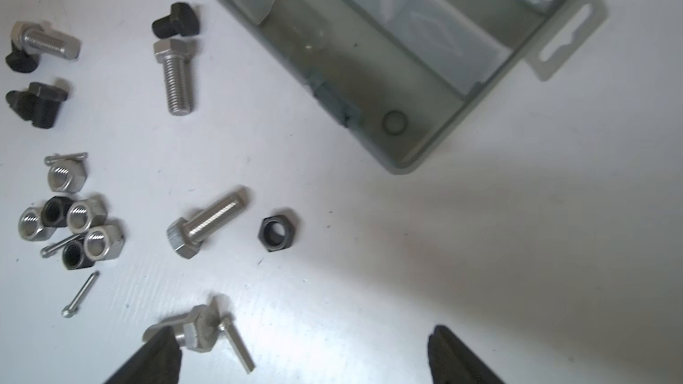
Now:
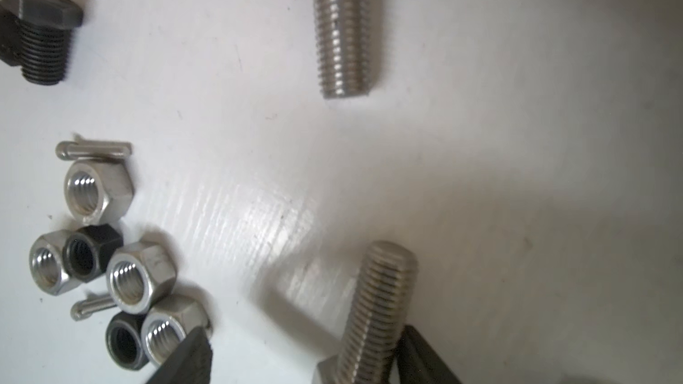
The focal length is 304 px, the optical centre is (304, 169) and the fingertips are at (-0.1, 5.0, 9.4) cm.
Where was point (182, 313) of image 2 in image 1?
[107, 226]
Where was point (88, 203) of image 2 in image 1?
[60, 182]
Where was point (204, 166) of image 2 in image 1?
[124, 156]
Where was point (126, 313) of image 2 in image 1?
[75, 234]
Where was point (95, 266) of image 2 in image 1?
[60, 217]
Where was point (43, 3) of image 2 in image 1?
[49, 89]
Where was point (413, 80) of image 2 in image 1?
[207, 107]
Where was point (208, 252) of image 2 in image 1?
[124, 199]
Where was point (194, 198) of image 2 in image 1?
[118, 174]
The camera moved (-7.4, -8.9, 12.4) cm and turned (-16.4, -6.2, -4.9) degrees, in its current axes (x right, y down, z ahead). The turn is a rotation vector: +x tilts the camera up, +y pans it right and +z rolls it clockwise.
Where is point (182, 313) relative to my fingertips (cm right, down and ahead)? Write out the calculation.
In image 1: (107, 226)
Lens distortion: small
Without the rotation = (107, 226) rotated by (16.4, 6.2, 4.9) degrees = (151, 123)
Disparity in y = 123 - 313 = -190 px
Pixels from centre = 123 - 169 = -46 px
Depth = (focal length * move down - pixels from centre * move ahead) / disparity = (304 * (-8.9) - (-46) * 12.4) / (-190) = (-2705.6 - (-570.4)) / (-190) = -2135.2 / (-190) = 11.2 cm
Right of the camera ≈ -4.6 cm
Down from the camera ≈ 5.0 cm
Offset = (right, down, depth) - fingertips = (-4.6, 5.0, 11.2) - (-0.1, 5.0, 9.4) = (-4.5, 0.0, 1.8) cm
Between the fingers? no
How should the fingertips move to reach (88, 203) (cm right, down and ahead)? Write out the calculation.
In image 1: (60, 182)
Lens distortion: small
Without the rotation = (60, 182) rotated by (16.4, 6.2, 4.9) degrees = (106, 77)
Disparity in y = 77 - 203 = -126 px
Pixels from centre = 77 - 169 = -92 px
Depth = (focal length * move down - pixels from centre * move ahead) / disparity = (304 * (-8.9) - (-92) * 12.4) / (-126) = (-2705.6 - (-1140.8)) / (-126) = -1564.8 / (-126) = 12.4 cm
Right of the camera = (x - centre x) * depth / focal length = (88 - 304) * 12.4 / 304 = -8.8 cm
Down from the camera = (y - centre y) * depth / focal length = (203 - 169) * 12.4 / 304 = 1.4 cm
Offset = (right, down, depth) - fingertips = (-8.8, 1.4, 12.4) - (-0.1, 5.0, 9.4) = (-8.7, -3.6, 3.0) cm
Between the fingers? no
